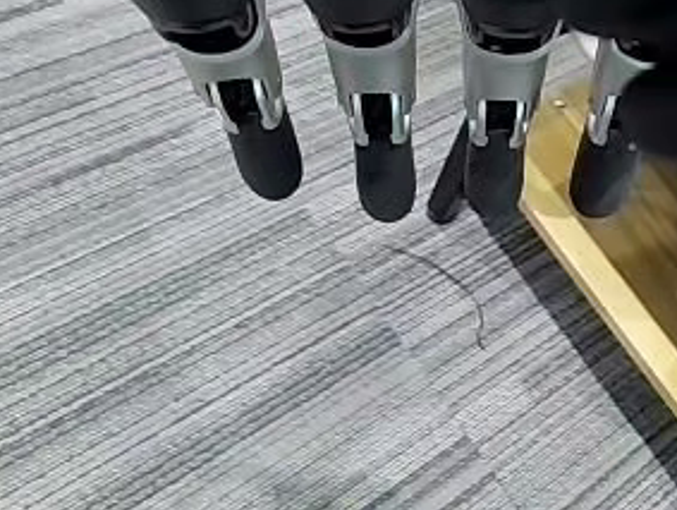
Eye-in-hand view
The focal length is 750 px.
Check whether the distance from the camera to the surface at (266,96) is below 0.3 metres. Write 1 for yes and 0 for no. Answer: 1
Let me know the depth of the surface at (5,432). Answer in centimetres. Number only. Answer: 57.7
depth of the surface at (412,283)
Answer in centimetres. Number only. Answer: 68.0
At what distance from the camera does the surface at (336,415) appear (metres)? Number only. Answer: 0.612
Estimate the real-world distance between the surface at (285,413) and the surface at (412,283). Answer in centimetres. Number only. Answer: 16.7
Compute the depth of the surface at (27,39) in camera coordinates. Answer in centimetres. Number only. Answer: 73.8
